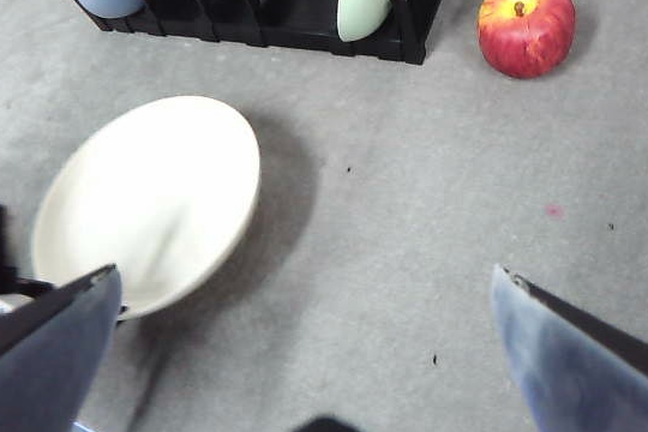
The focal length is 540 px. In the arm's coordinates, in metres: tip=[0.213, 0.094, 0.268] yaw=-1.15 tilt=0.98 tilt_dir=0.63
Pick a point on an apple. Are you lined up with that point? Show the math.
Apple: pixel (527, 17)
Spot straight below the gripper: (433, 431)
Error right in the picture ~ 0.101 m
Error up in the picture ~ 0.260 m
Picture right, in the arm's axes = (cos(yaw), sin(yaw)) = (cos(-1.15), sin(-1.15)) = (0.408, -0.913)
Picture up, in the arm's axes = (-sin(yaw), cos(yaw)) = (0.913, 0.408)
Move = error right * picture right + error up * picture up = 0.101 * (0.408, -0.913) + 0.260 * (0.913, 0.408) = (0.279, 0.014) m
Goal = tip + move = (0.213, 0.094) + (0.279, 0.014) = (0.492, 0.108) m
Length of the move = sqrt(0.279**2 + 0.014**2) = 0.279 m
Lined up (within 0.02 m)? 0.279 >= 0.02, so no
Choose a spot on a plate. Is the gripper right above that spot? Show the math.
Plate: pixel (154, 199)
Spot straight below the gripper: (433, 431)
Error right in the picture ~ -0.218 m
Error up in the picture ~ 0.184 m
Picture right, in the arm's axes = (cos(yaw), sin(yaw)) = (cos(-1.15), sin(-1.15)) = (0.408, -0.913)
Picture up, in the arm's axes = (-sin(yaw), cos(yaw)) = (0.913, 0.408)
Move = error right * picture right + error up * picture up = -0.218 * (0.408, -0.913) + 0.184 * (0.913, 0.408) = (0.079, 0.274) m
Goal = tip + move = (0.213, 0.094) + (0.079, 0.274) = (0.292, 0.368) m
Length of the move = sqrt(0.079**2 + 0.274**2) = 0.285 m
Lined up (within 0.02 m)? 0.285 >= 0.02, so no
